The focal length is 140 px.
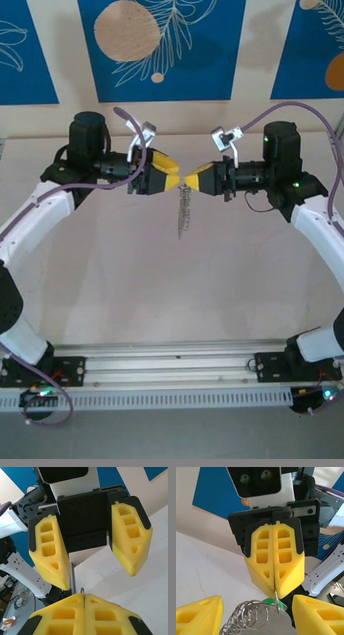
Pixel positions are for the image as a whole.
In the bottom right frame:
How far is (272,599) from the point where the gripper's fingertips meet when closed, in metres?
0.022

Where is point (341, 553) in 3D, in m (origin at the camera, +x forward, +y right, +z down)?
(0.425, 0.248, 0.007)

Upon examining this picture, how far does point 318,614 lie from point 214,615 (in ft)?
0.185

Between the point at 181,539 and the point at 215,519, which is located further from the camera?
the point at 215,519

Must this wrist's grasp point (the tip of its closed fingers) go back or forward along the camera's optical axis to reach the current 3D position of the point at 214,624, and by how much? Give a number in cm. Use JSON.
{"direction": "back", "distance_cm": 1.7}

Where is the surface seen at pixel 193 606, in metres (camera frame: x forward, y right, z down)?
(0.075, -0.037, 0.031)

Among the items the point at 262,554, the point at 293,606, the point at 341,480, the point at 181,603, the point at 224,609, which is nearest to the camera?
the point at 293,606

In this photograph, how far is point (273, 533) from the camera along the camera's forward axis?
12.4 centimetres

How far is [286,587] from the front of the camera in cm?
10.6

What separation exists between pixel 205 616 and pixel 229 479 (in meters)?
0.620

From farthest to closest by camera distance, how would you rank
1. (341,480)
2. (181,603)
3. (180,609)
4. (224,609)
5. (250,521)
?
(341,480), (224,609), (181,603), (250,521), (180,609)

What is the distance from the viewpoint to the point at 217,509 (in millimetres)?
643

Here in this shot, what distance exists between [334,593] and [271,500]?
2.937ft

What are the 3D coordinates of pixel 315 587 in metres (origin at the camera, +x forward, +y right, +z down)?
(0.464, 0.185, 0.123)

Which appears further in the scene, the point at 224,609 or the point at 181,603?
the point at 224,609

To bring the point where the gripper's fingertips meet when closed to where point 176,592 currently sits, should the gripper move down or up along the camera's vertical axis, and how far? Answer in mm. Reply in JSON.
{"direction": "down", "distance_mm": 93}

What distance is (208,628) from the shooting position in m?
0.068

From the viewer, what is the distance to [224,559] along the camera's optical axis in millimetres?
634

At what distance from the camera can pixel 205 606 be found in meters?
0.074

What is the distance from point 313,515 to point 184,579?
46.4 cm

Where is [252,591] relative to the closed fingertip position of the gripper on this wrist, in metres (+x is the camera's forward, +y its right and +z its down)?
(0.470, -0.030, 0.131)

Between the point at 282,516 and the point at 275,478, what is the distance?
35 millimetres

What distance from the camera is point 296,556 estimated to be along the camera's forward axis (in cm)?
10.9

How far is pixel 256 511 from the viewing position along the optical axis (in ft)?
0.480

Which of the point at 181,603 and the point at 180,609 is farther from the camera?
the point at 181,603

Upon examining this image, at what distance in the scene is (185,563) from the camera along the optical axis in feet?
1.683

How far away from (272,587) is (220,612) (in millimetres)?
40
